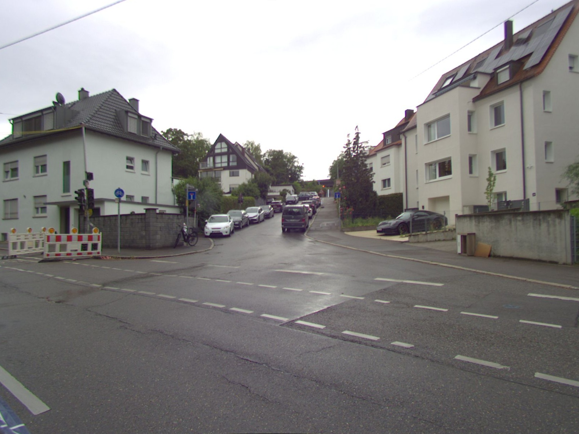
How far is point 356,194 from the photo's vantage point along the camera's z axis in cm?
3128

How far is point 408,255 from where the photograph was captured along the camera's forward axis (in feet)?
44.7

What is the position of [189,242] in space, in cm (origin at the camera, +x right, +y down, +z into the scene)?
(-519, 129, 1839)

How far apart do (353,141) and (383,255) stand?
67.6 ft

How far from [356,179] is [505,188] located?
11717 millimetres

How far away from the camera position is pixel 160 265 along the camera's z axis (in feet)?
41.2

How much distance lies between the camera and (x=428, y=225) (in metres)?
20.5

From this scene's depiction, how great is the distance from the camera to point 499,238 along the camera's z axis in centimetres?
1260

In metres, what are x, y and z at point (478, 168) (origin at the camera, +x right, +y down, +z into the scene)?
(13.15, -3.27, 25.78)

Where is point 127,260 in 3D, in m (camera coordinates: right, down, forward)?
(-6.66, 1.73, 14.53)

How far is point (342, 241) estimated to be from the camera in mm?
20205

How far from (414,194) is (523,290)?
26178 millimetres

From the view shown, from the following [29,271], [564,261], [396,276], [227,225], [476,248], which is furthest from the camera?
[227,225]

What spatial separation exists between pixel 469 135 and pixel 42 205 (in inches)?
1224

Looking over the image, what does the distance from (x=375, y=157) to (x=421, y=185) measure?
20946mm

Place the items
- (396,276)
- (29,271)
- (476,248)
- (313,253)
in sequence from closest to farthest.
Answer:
1. (396,276)
2. (29,271)
3. (476,248)
4. (313,253)

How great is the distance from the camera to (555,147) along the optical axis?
22401 mm

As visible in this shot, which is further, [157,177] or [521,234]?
[157,177]

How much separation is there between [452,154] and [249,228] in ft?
54.8

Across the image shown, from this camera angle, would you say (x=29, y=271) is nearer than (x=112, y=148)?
Yes

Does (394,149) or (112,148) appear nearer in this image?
(112,148)

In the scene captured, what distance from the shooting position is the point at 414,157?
32286 mm

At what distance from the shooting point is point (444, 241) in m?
18.1
